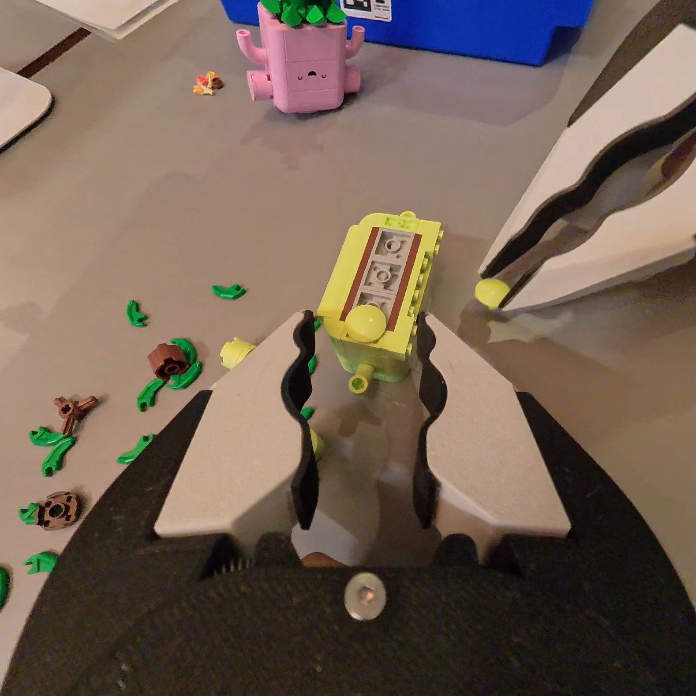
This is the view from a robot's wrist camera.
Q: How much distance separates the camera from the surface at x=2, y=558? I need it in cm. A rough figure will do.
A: I'd say 17 centimetres.
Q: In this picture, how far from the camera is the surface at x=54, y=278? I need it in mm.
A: About 230 millimetres.
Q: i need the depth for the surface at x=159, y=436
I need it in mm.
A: It's roughly 84 millimetres from the lens.
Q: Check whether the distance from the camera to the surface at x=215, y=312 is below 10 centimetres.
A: No
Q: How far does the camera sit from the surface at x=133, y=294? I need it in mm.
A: Maybe 216 millimetres.
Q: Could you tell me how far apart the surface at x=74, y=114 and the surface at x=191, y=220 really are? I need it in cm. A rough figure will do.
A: It's about 17 centimetres.
